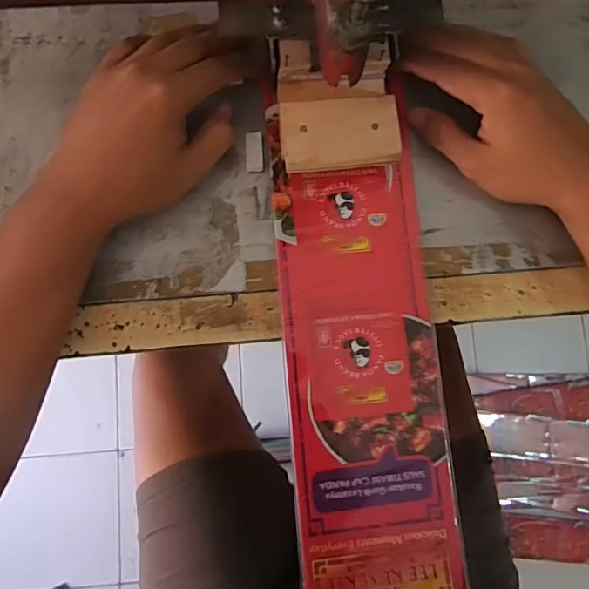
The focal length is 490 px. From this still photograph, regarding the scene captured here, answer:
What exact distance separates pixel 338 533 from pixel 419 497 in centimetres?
6.0

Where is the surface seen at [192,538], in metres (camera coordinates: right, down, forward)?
(-0.119, 0.284, 0.572)

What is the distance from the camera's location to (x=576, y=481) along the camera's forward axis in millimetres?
1222

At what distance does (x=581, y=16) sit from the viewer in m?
0.41

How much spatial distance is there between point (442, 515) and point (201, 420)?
0.35 m

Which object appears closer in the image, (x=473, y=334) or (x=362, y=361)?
(x=362, y=361)

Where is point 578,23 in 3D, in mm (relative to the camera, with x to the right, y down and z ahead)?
(231, -220, 400)

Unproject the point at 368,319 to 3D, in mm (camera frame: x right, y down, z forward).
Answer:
(53, 18, 352)

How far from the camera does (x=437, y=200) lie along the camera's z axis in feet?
1.22

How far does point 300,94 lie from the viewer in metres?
0.36

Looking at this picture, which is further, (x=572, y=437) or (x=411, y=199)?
(x=572, y=437)

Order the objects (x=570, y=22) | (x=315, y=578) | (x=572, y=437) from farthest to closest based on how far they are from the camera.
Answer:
1. (x=572, y=437)
2. (x=570, y=22)
3. (x=315, y=578)

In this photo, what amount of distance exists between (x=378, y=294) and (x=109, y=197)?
0.19 meters

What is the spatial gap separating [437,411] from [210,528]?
1.198 feet

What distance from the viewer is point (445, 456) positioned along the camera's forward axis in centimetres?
33.9

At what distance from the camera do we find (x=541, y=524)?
122.7 centimetres

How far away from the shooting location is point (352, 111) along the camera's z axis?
33.6cm

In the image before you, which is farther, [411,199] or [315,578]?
[411,199]

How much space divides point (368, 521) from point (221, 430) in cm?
31.8

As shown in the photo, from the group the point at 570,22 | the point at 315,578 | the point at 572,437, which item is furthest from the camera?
the point at 572,437

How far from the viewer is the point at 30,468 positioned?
1.15 m

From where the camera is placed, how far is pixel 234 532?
58.7 cm

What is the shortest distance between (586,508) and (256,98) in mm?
1347
